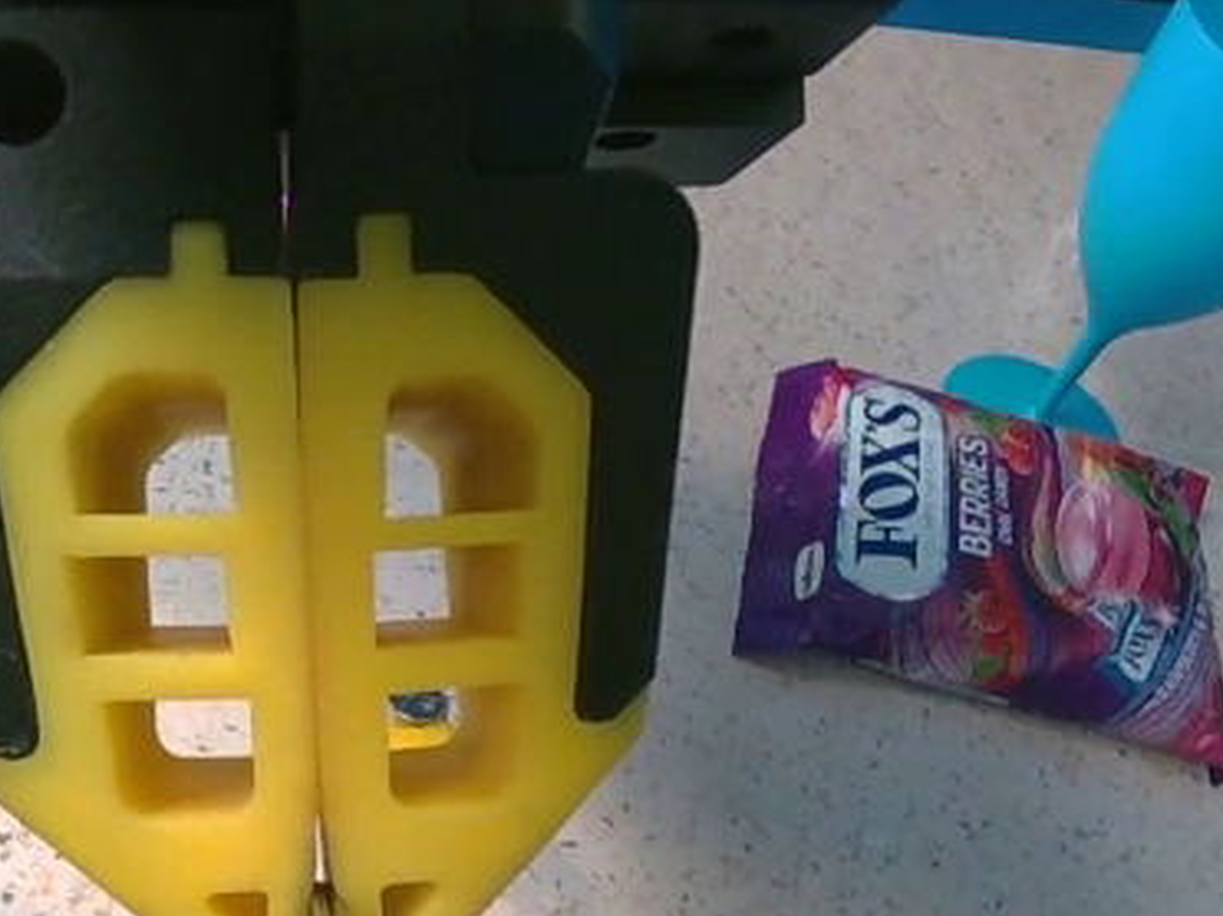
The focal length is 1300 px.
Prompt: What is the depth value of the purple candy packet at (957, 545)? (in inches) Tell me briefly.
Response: From the viewpoint of this photo, the purple candy packet at (957, 545) is 17 inches away.

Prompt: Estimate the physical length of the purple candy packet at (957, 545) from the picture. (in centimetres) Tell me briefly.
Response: The object referred to as the purple candy packet at (957, 545) is roughly 15 centimetres long.

